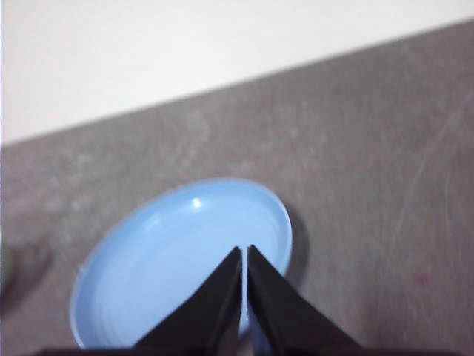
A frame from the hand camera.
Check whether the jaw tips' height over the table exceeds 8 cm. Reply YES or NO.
YES
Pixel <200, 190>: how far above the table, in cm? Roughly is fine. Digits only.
2
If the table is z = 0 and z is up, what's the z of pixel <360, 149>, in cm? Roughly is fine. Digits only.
0
